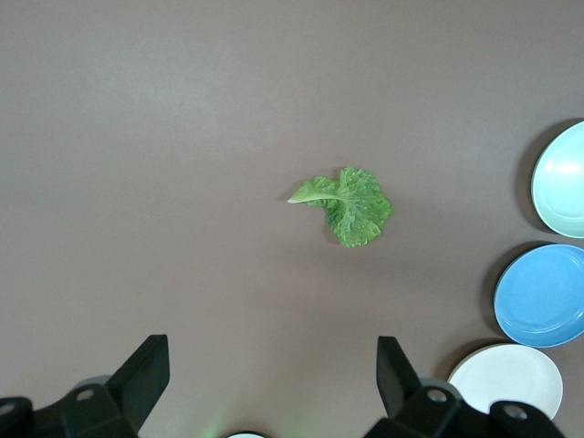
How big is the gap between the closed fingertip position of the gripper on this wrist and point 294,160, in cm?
45.2

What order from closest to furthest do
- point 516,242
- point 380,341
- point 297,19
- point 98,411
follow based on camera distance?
1. point 98,411
2. point 380,341
3. point 297,19
4. point 516,242

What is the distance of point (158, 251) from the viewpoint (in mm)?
612

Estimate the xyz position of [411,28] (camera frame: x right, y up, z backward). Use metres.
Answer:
(0.182, 0.301, -0.544)

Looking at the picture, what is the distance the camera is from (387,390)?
0.133 meters

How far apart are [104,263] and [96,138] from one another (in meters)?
0.213

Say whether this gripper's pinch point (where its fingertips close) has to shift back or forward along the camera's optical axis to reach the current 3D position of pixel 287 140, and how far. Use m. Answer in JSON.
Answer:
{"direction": "forward", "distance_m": 0.413}

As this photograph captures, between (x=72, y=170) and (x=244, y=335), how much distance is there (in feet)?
1.339

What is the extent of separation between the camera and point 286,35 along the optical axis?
1.777 feet

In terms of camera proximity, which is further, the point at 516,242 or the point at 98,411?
the point at 516,242

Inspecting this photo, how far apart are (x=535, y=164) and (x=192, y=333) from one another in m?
0.671

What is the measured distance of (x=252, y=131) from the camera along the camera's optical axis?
0.573 m

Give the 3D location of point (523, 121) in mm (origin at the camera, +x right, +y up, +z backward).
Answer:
(377, 167, -579)

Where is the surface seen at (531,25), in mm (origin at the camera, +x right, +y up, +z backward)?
(369, 309, -547)

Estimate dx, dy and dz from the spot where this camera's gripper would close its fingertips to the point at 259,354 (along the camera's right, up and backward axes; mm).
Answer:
(-56, -185, -498)

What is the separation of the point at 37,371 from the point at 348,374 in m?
0.585

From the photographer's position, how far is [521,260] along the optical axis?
0.617 m

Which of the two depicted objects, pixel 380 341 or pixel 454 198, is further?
pixel 454 198

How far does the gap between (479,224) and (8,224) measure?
0.810 metres

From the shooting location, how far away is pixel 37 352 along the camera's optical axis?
65.0cm

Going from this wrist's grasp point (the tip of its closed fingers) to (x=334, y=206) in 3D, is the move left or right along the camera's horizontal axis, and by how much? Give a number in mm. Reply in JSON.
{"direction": "right", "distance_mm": 76}

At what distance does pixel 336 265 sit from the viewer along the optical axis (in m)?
0.627

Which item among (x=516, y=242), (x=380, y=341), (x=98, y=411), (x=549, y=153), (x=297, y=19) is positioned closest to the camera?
(x=98, y=411)

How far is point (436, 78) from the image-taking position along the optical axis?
561 millimetres

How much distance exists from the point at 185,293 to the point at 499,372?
0.614 metres

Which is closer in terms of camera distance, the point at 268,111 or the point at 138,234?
the point at 268,111

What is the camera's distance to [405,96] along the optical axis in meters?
0.566
